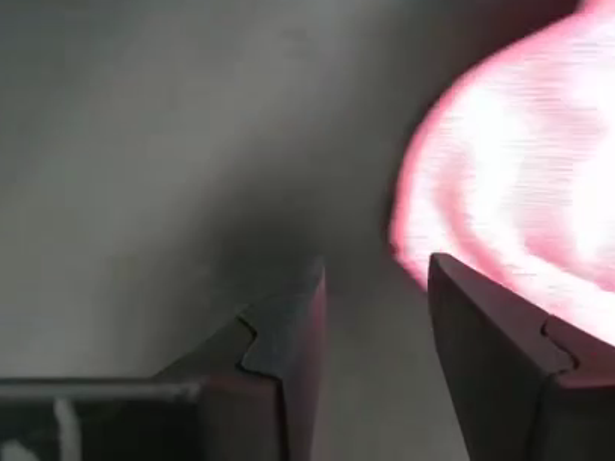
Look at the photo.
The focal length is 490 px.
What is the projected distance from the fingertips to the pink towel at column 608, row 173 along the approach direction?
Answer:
It's 0.082 m.
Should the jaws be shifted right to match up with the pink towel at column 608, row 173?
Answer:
yep
